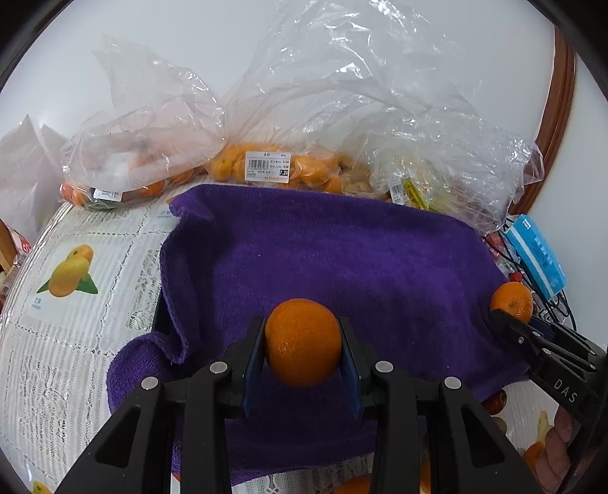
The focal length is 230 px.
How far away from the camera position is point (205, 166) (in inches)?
10.09

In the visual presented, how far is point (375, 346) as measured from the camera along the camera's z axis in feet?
0.508

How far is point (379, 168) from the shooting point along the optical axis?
238mm

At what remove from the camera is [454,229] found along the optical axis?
25.3cm

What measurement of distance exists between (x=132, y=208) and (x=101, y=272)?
9.2cm

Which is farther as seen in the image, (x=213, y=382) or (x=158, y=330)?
(x=158, y=330)

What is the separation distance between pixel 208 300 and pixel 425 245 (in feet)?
0.787

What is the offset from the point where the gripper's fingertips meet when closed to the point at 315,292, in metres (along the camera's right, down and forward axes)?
(0.012, -0.013, 0.048)

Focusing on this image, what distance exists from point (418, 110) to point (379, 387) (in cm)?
24.4

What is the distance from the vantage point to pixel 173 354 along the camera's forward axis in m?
0.101

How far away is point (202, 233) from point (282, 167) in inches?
5.51

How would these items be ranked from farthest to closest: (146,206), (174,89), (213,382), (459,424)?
(146,206) → (174,89) → (213,382) → (459,424)

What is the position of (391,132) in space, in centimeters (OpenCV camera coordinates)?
(9.9, -14.2, 20.9)

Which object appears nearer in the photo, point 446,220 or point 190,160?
point 190,160

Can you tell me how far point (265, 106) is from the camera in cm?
15.8

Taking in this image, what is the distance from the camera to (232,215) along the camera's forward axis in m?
0.201

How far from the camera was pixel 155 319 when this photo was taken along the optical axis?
10.6 cm

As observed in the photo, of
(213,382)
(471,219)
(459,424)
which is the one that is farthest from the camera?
(471,219)

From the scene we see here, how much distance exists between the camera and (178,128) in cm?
14.8

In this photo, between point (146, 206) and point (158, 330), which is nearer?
point (158, 330)

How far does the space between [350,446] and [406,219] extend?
0.233 m

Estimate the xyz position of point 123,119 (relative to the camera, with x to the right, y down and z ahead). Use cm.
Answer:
(-15.7, -12.8, 13.2)

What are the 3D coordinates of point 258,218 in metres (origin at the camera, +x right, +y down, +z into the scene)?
(-0.038, -0.041, 0.209)

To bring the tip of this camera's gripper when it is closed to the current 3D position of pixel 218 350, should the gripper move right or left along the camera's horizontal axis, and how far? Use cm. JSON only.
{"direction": "left", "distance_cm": 5.1}

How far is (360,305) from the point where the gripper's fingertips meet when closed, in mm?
67

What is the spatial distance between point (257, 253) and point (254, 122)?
0.124m

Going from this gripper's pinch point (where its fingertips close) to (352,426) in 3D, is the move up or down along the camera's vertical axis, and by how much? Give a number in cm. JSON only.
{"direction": "down", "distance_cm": 6.4}
